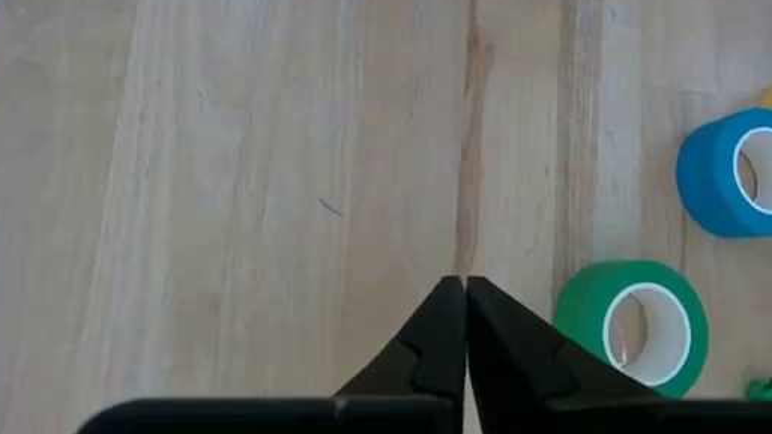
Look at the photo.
(1) Trimming one side off the image so that the blue tape roll at pixel 754,132 stays in, which side goes, the right or left?
Solution: left
(2) If I crop the image to keep only what lies right of the gripper, will the green tape roll at pixel 664,367 still be in the crop?
Solution: yes
(3) If the image is read out row by row starting from the top, is the blue tape roll at pixel 754,132 reached before the green tape roll at pixel 664,367?
Solution: yes
(4) To keep a napkin apart from the blue tape roll at pixel 754,132, which side of the photo, right or left, should it be placed on?
Solution: left
